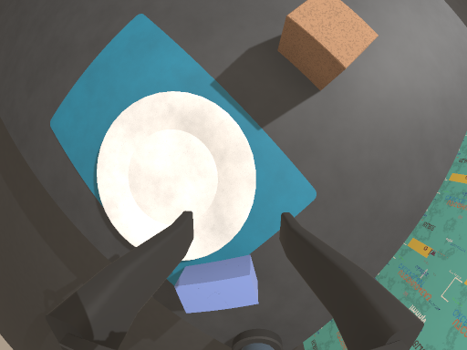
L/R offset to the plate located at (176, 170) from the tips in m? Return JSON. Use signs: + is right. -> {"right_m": -0.082}
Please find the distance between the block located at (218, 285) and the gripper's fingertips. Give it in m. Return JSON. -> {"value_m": 0.132}
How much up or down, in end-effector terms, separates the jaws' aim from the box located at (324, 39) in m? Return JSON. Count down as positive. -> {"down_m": -0.170}
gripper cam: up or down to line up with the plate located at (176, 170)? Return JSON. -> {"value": "up"}
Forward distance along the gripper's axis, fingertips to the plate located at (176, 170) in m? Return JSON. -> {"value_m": 0.134}
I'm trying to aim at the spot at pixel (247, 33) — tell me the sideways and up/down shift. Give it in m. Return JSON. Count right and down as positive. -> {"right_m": 0.015, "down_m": -0.220}
